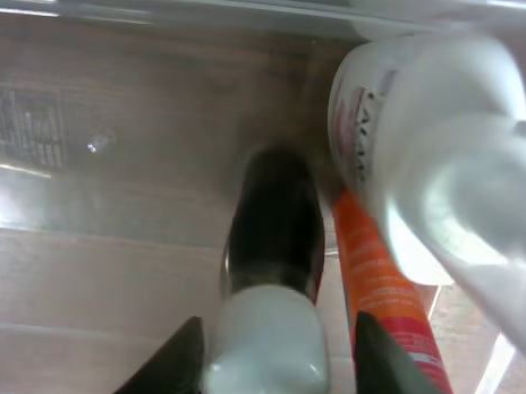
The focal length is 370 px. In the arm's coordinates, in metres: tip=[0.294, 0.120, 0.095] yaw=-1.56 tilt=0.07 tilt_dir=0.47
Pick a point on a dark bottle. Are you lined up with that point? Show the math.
Dark bottle: at (271, 231)
Going straight down, the gripper lands at: (264, 337)
Gap right in the image ≈ 0.000 m
Gap up in the image ≈ 0.016 m
Image right, in the arm's axes = (cos(yaw), sin(yaw)) = (cos(-1.56), sin(-1.56)) = (0.011, -1.000)
Image up, in the arm's axes = (-sin(yaw), cos(yaw)) = (1.000, 0.011)
Move = gap right · image right + gap up · image up = 0.000 · (0.011, -1.000) + 0.016 · (1.000, 0.011) = (0.016, 0.000) m
Target = tip + move = (0.294, 0.120) + (0.016, 0.000) = (0.310, 0.120) m
Distance to move = √(0.016² + 0.000²) = 0.016 m
Lined up (within 0.02 m)? 0.016 < 0.02, so yes
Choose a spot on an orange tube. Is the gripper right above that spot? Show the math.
Orange tube: at (382, 282)
Going straight down, the gripper lands at: (264, 337)
Gap right in the image ≈ 0.040 m
Gap up in the image ≈ -0.007 m (as if seen from straight overhead; perspective puts the point's pixel above the landing spot)
Image right, in the arm's axes = (cos(yaw), sin(yaw)) = (cos(-1.56), sin(-1.56)) = (0.011, -1.000)
Image up, in the arm's axes = (-sin(yaw), cos(yaw)) = (1.000, 0.011)
Move = gap right · image right + gap up · image up = 0.040 · (0.011, -1.000) + (-0.007) · (1.000, 0.011) = (-0.007, -0.040) m
Target = tip + move = (0.294, 0.120) + (-0.007, -0.040) = (0.287, 0.080) m
Distance to move = √((-0.007)² + (-0.040)²) = 0.041 m
Lined up (within 0.02 m)? 0.041 ≥ 0.02, so no
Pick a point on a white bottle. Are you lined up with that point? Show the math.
White bottle: at (417, 135)
Going straight down, the gripper lands at: (264, 337)
Gap right in the image ≈ 0.032 m
Gap up in the image ≈ 0.052 m
Image right, in the arm's axes = (cos(yaw), sin(yaw)) = (cos(-1.56), sin(-1.56)) = (0.011, -1.000)
Image up, in the arm's axes = (-sin(yaw), cos(yaw)) = (1.000, 0.011)
Move = gap right · image right + gap up · image up = 0.032 · (0.011, -1.000) + 0.052 · (1.000, 0.011) = (0.052, -0.031) m
Target = tip + move = (0.294, 0.120) + (0.052, -0.031) = (0.346, 0.089) m
Distance to move = √(0.052² + (-0.031)²) = 0.061 m
Lined up (within 0.02 m)? 0.061 ≥ 0.02, so no
